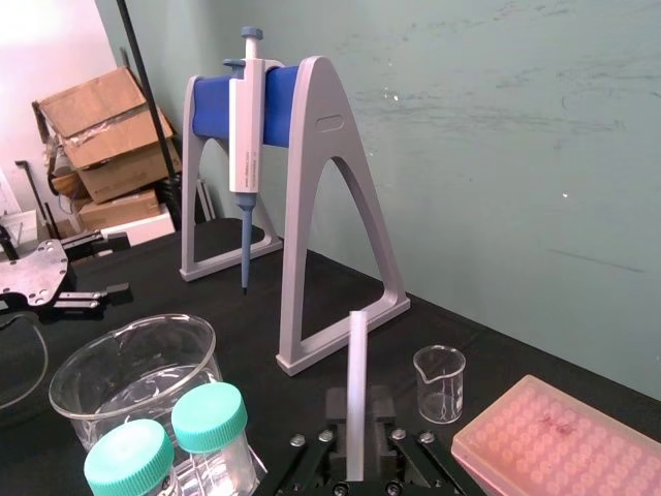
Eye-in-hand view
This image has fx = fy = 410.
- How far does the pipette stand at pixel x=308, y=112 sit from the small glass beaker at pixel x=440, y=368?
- 9.2 in
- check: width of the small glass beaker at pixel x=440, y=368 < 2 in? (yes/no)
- yes
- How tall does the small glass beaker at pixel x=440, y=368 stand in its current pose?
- 1.8 in
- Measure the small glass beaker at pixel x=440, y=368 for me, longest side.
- 2.3 in
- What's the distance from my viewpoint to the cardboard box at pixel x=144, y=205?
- 64.3 in
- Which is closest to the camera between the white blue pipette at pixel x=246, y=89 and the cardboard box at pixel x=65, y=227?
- the white blue pipette
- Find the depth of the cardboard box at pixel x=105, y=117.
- 61.2 in
